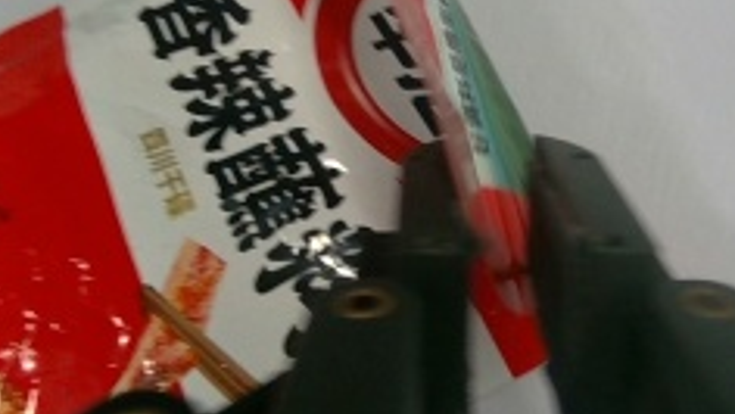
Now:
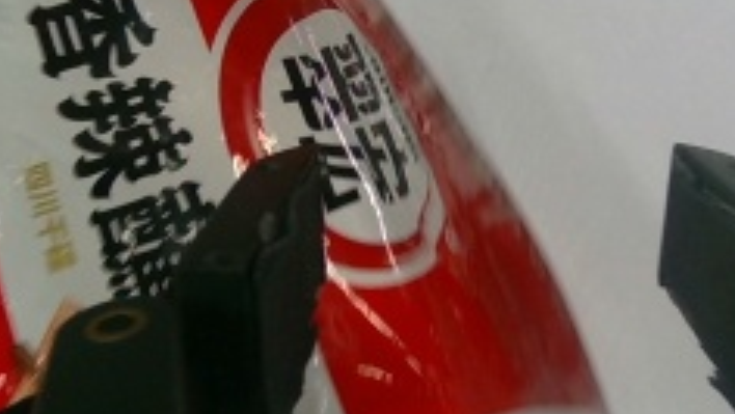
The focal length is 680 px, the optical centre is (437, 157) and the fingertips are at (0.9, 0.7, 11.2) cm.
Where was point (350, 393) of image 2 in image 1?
[490, 317]
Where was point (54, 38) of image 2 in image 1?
[163, 30]
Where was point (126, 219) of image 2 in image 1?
[239, 165]
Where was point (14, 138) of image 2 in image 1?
[131, 111]
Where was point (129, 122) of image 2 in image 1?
[234, 87]
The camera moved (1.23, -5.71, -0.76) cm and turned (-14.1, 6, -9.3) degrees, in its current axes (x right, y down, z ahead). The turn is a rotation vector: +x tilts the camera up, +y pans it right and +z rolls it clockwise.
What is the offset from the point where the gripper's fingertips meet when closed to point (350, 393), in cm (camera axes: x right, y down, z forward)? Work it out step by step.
In image 1: (490, 317)
Lens distortion: small
Without the rotation = (490, 317) rotated by (14.1, -6, 9.3) degrees = (406, 148)
Parallax in y = 148 − 393 = -245 px
Pixels from centre = 148 − 157 = -9 px
Depth = (focal length × move down − pixels from centre × move ahead) / parallax = (680 × (-5.71) − (-9) × (-0.76)) / (-245) = (-3882.8 − 6.84) / (-245) = -3889.64 / (-245) = 15.9 cm
Right of the camera = (x − centre x) × depth / focal length = (350 − 437) × 15.9 / 680 = -2.0 cm
Down from the camera = (y − centre y) × depth / focal length = (393 − 157) × 15.9 / 680 = 5.5 cm
Offset = (right, down, depth) − fingertips = (-2.0, 5.5, 15.9) − (0.9, 0.7, 11.2) = (-2.9, 4.8, 4.7) cm
If I closed now, would that point be between the fingertips? no
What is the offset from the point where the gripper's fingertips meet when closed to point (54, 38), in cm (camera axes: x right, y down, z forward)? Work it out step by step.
In image 1: (163, 30)
Lens distortion: small
Without the rotation = (163, 30) rotated by (14.1, -6, 9.3) degrees = (89, -224)
Parallax in y = -224 − 38 = -262 px
Pixels from centre = -224 − 157 = -381 px
Depth = (focal length × move down − pixels from centre × move ahead) / parallax = (680 × (-5.71) − (-381) × (-0.76)) / (-262) = (-3882.8 − 289.56) / (-262) = -4172.36 / (-262) = 15.9 cm
Right of the camera = (x − centre x) × depth / focal length = (54 − 437) × 15.9 / 680 = -9.0 cm
Down from the camera = (y − centre y) × depth / focal length = (38 − 157) × 15.9 / 680 = -2.8 cm
Offset = (right, down, depth) − fingertips = (-9.0, -2.8, 15.9) − (0.9, 0.7, 11.2) = (-9.9, -3.5, 4.7) cm
If I closed now, would that point be between the fingertips? no
